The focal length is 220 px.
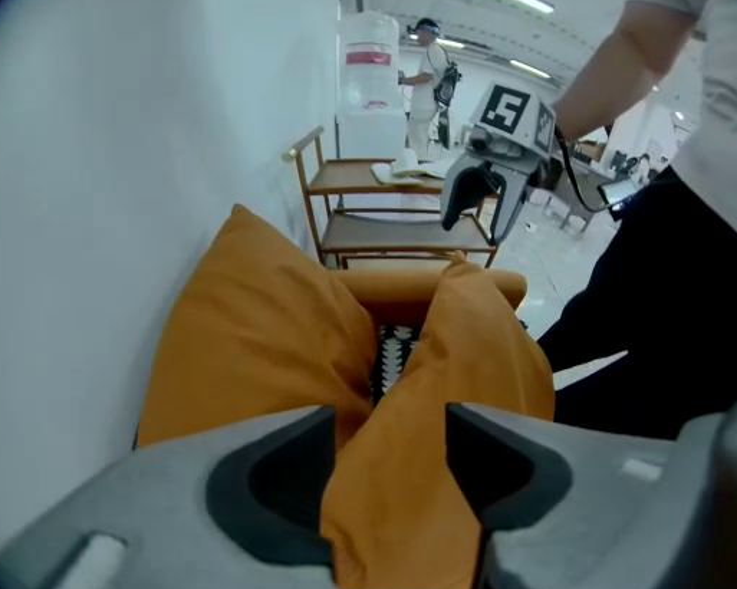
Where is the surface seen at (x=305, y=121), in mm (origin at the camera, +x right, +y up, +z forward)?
(-294, 763, 813)

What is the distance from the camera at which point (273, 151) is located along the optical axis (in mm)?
573

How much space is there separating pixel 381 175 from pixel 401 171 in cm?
8.0

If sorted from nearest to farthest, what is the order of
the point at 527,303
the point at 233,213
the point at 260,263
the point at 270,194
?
the point at 260,263 → the point at 233,213 → the point at 270,194 → the point at 527,303

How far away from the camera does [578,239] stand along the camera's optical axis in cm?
186.5

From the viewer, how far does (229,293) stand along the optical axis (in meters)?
0.222

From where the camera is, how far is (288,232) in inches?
28.03

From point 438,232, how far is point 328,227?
18.09 inches

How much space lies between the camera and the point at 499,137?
207 millimetres

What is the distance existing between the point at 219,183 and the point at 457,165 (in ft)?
1.385

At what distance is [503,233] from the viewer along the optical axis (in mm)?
210

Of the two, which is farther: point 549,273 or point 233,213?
point 549,273

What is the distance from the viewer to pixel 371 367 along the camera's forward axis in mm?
451

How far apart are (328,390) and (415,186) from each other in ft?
1.967

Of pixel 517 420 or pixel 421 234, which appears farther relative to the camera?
pixel 421 234

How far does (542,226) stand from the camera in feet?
6.563

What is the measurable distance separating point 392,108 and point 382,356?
119.8 cm

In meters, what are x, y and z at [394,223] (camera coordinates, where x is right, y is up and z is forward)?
(0.108, 0.309, 0.909)

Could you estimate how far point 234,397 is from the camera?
0.163 metres

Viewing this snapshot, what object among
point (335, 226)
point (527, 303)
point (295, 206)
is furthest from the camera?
point (527, 303)

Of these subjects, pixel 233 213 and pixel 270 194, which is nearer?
pixel 233 213

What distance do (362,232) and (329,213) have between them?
18.9 cm

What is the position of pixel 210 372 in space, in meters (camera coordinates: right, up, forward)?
(-0.140, -0.066, 0.164)
